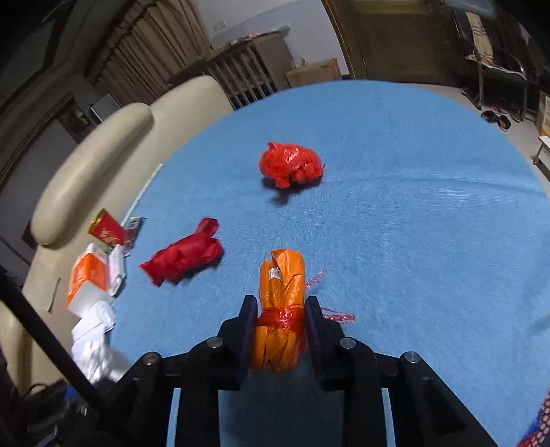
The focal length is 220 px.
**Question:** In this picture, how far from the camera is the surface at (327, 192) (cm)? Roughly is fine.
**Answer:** ~23 centimetres

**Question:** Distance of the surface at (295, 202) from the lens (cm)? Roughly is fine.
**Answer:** ~24 centimetres

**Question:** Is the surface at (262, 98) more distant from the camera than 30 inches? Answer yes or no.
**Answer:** yes

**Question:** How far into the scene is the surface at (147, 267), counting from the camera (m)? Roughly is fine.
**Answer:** ~0.24 metres

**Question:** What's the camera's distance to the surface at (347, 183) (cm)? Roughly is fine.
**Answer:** ~23 centimetres

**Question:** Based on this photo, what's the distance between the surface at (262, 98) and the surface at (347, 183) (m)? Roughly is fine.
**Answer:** ~1.98 metres

